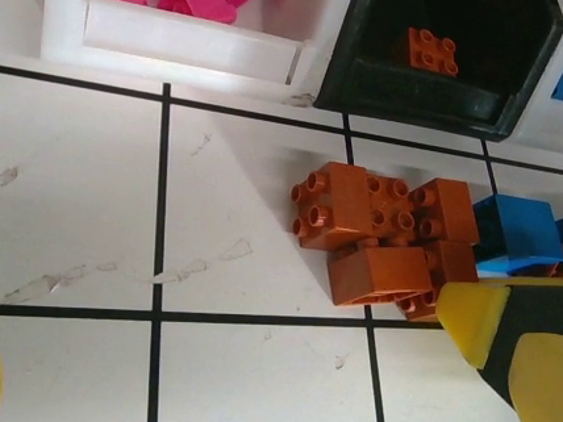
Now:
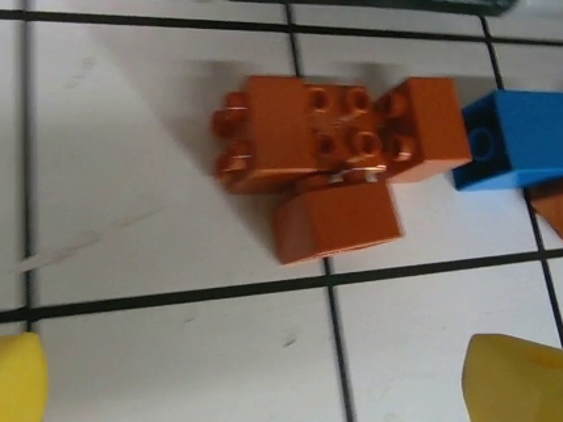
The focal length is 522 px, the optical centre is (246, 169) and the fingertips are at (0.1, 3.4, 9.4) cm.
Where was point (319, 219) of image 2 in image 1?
[374, 269]
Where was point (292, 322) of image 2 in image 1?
[342, 351]
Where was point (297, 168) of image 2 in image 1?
[360, 230]
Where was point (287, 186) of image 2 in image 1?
[347, 245]
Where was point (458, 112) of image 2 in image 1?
[470, 206]
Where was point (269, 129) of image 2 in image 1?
[341, 200]
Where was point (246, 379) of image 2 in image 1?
[307, 390]
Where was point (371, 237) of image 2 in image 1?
[411, 286]
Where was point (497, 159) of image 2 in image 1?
[496, 245]
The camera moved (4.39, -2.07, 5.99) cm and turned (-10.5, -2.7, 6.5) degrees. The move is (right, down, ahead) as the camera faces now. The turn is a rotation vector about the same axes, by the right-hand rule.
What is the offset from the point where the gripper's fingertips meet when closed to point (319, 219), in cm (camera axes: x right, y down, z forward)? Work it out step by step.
In image 1: (374, 269)
Lens distortion: small
Corrected for the turn = (374, 269) rotated by (10.5, 2.7, -6.5) degrees = (403, 157)
Parallax in x = 403 - 319 = 84 px
Pixels from centre = 403 - 246 = 157 px
Depth = (focal length * move right - pixels from centre * move ahead) / parallax = (522 * 4.39 - 157 * 5.99) / 84 = (2291.58 - 940.43) / 84 = 1351.15 / 84 = 16.1 cm
Right of the camera = (x - centre x) * depth / focal length = (319 - 246) * 16.1 / 522 = 2.3 cm
Down from the camera = (y - centre y) * depth / focal length = (219 - 169) * 16.1 / 522 = 1.5 cm
From the fingertips = (right, down, depth) - fingertips = (2.3, 1.5, 16.1) - (0.1, 3.4, 9.4) = (2.2, -1.9, 6.7) cm
Between the fingers? no
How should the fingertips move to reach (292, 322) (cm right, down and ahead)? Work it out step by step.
In image 1: (342, 351)
Lens distortion: small
Corrected for the turn = (342, 351) rotated by (10.5, 2.7, -6.5) degrees = (377, 238)
Parallax in x = 377 - 292 = 85 px
Pixels from centre = 377 - 246 = 131 px
Depth = (focal length * move right - pixels from centre * move ahead) / parallax = (522 * 4.39 - 131 * 5.99) / 85 = (2291.58 - 784.69) / 85 = 1506.89 / 85 = 17.7 cm
Right of the camera = (x - centre x) * depth / focal length = (292 - 246) * 17.7 / 522 = 1.6 cm
Down from the camera = (y - centre y) * depth / focal length = (322 - 169) * 17.7 / 522 = 5.2 cm
From the fingertips = (right, down, depth) - fingertips = (1.6, 5.2, 17.7) - (0.1, 3.4, 9.4) = (1.5, 1.8, 8.3) cm
Between the fingers? no
